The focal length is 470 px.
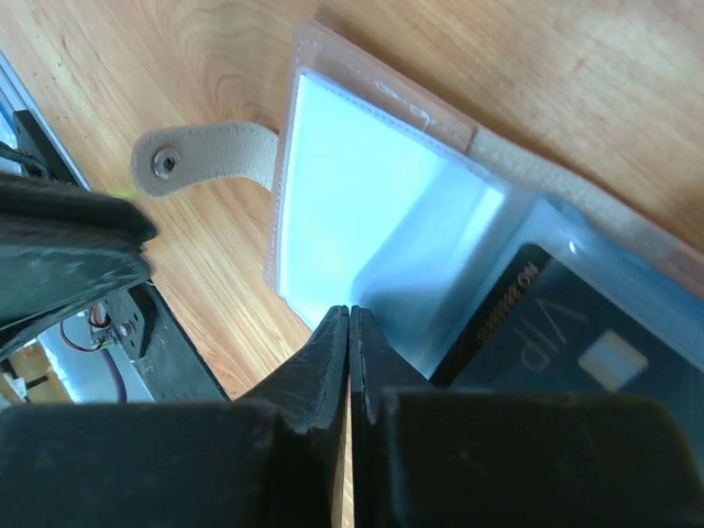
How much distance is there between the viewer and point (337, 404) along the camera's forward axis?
77 millimetres

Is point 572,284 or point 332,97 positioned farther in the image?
point 332,97

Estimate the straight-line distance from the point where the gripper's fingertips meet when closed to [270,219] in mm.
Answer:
49

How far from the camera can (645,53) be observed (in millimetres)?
79

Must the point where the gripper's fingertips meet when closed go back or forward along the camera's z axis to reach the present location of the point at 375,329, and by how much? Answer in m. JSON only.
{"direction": "back", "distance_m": 0.032}

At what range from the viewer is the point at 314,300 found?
0.161m

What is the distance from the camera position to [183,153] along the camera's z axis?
14.0 centimetres

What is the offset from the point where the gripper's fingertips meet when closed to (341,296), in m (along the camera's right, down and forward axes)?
(0.003, -0.007, 0.000)

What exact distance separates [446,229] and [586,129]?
0.037 meters

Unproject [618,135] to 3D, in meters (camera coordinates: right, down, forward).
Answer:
(0.049, -0.023, 0.086)

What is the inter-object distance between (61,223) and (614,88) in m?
0.114

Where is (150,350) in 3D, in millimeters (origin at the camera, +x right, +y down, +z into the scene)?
(-143, 61, 332)

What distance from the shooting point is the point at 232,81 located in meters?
0.163

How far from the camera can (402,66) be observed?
4.44 inches

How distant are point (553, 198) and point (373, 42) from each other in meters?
0.059

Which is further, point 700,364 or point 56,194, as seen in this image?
point 56,194

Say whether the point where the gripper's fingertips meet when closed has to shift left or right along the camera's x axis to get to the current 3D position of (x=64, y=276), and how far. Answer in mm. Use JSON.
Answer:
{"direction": "left", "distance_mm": 55}

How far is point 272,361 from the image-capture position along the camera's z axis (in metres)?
0.218

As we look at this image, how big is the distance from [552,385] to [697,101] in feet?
0.191

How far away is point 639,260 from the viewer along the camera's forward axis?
0.287 feet

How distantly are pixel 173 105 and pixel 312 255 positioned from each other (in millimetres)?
101

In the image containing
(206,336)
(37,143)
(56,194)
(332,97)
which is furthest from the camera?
(37,143)

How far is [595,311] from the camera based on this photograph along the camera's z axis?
0.287 ft

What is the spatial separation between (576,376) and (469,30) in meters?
0.074

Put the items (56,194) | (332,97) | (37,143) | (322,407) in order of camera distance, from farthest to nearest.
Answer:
(37,143) > (332,97) > (56,194) > (322,407)

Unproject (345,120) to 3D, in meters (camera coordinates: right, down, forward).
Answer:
(-0.002, -0.037, 0.122)

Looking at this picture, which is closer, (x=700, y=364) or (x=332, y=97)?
(x=700, y=364)
